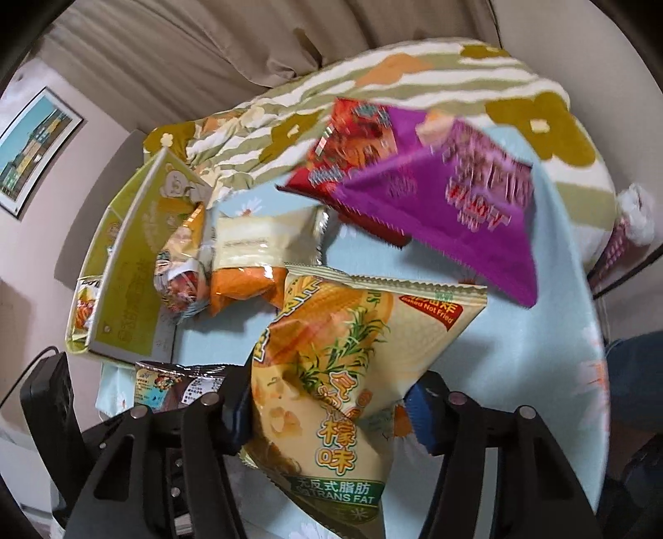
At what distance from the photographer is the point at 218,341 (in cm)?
24.6

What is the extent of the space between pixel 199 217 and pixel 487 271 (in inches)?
10.04

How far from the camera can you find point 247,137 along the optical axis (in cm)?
83.2

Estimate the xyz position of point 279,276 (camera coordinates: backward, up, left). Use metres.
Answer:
(-0.188, 0.005, 0.039)

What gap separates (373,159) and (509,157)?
111 millimetres

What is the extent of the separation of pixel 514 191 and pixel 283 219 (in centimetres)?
16.5

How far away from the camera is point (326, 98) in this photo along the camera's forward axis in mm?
699

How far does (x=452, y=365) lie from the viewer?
0.146 meters

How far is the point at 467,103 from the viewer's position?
1.467ft

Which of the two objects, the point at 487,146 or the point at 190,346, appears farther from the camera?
the point at 190,346

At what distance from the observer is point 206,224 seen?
0.230 m

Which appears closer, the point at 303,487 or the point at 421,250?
the point at 303,487

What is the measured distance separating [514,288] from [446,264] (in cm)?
5.7

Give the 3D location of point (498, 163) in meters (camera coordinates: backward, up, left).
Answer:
(-0.104, 0.064, -0.090)

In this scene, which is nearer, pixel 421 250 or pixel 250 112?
pixel 421 250

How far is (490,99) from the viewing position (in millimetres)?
417

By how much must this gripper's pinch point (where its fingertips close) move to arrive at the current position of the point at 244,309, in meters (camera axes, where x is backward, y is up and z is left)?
(-0.114, 0.010, 0.088)

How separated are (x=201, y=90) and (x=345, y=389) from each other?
1.649m

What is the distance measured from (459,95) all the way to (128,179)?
5.363 feet

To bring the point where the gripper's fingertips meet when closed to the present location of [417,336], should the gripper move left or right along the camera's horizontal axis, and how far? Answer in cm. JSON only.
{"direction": "right", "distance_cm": 2.8}

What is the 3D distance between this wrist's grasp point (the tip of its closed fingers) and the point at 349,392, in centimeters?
4.8

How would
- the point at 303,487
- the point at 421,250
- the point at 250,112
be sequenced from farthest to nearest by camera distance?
the point at 250,112 → the point at 421,250 → the point at 303,487

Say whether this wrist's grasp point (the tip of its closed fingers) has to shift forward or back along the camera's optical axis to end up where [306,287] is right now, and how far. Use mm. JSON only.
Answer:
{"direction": "back", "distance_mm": 25}

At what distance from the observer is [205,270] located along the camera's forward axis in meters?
0.216

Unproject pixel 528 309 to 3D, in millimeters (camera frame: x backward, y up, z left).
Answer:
(-131, -17, -130)

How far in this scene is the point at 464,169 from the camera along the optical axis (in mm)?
110

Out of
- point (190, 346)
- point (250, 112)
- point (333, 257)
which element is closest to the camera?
point (333, 257)
